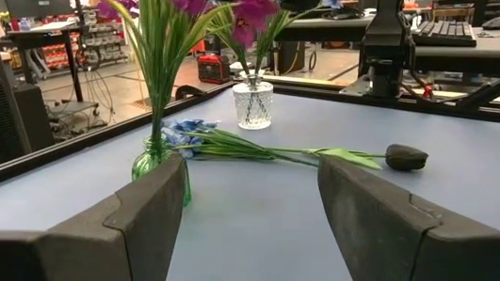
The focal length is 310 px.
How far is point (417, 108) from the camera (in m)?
0.571
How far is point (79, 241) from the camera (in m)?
0.043
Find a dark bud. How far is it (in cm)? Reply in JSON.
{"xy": [405, 158], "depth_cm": 37.7}
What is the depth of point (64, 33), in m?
3.123
